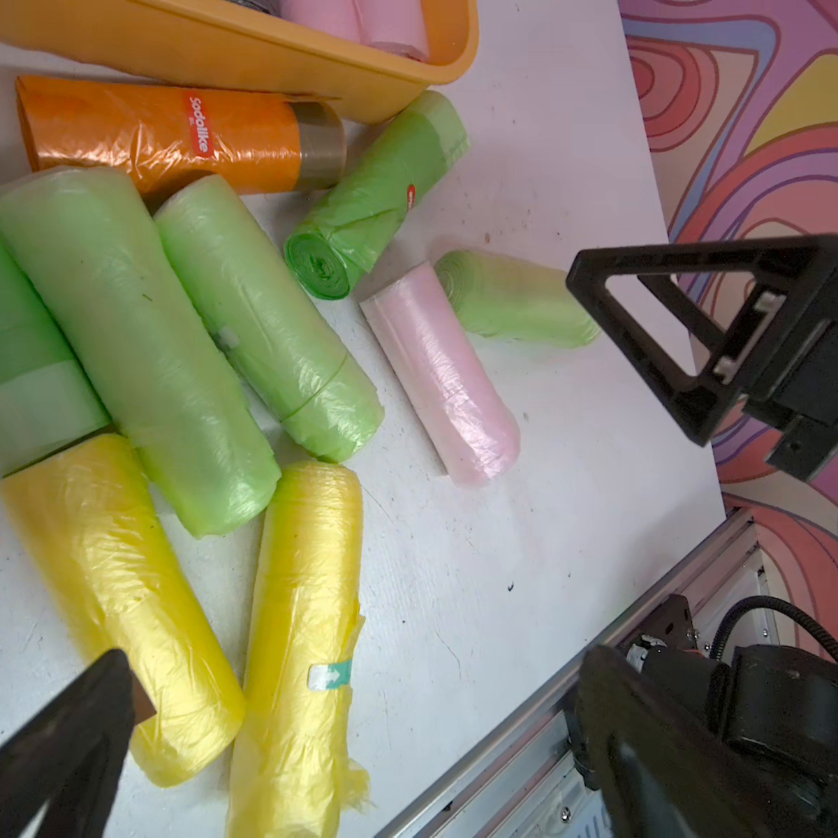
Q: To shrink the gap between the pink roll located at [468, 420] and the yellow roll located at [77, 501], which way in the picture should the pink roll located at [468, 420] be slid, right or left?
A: left
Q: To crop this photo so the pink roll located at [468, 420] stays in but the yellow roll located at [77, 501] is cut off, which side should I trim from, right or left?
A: left
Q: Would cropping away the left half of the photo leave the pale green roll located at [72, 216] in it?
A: no
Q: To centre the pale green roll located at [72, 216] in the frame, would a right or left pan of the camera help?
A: left
